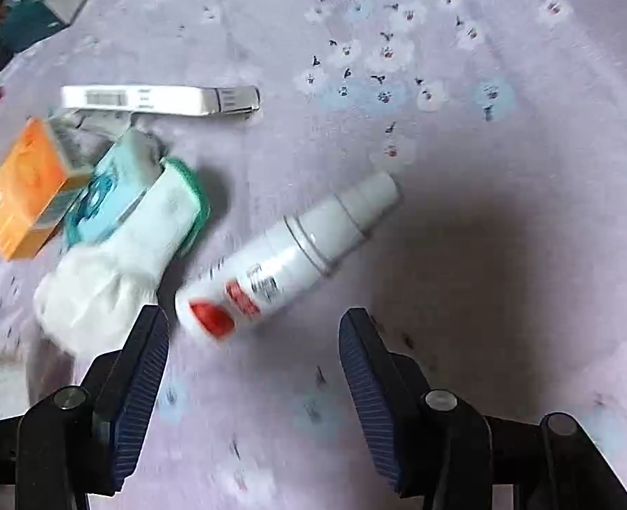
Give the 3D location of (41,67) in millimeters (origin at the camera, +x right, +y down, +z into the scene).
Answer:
(-312, -214, 387)

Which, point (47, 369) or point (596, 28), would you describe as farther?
point (47, 369)

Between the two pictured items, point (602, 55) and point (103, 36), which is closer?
point (602, 55)

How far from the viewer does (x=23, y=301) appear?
0.252m

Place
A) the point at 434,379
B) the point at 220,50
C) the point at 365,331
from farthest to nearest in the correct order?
the point at 220,50, the point at 434,379, the point at 365,331

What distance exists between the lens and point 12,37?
41.6 cm

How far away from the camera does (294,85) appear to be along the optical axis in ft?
0.716

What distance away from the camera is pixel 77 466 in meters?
0.061

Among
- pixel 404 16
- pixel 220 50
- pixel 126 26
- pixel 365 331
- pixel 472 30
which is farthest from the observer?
pixel 126 26

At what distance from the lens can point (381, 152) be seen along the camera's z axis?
0.606 feet

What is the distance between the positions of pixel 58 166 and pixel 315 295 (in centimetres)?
15.9

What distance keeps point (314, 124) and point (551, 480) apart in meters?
0.183

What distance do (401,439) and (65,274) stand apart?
15.8cm

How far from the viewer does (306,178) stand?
7.70 inches

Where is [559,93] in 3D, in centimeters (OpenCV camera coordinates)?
(11.1, -6.5, 15.5)

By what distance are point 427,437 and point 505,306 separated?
8.4 cm

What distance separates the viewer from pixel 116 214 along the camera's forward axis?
20.9cm

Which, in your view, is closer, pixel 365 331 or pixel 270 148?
pixel 365 331

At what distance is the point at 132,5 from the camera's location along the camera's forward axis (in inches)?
13.44

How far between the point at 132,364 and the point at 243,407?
0.298 ft

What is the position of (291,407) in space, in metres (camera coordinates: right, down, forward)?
(-0.007, 0.061, 0.163)

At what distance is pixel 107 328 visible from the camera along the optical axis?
16.8 cm

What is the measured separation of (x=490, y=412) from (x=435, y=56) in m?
0.160
